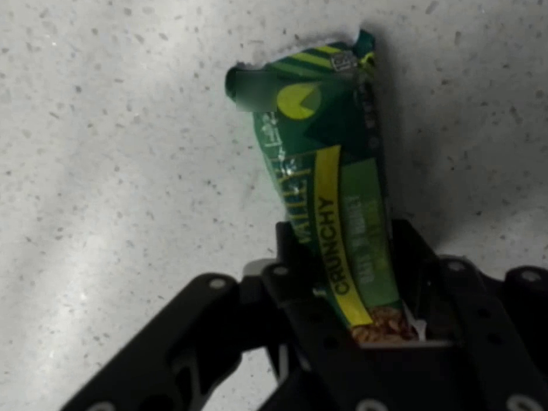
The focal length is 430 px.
point column 424, row 118 observed depth (mm): 158
the green bar located at column 328, row 184 depth value (mm): 138
the green bar located at column 328, row 184–point column 70, row 65 distance (mm): 106
point column 70, row 65 or point column 281, row 262 farther away: point column 70, row 65
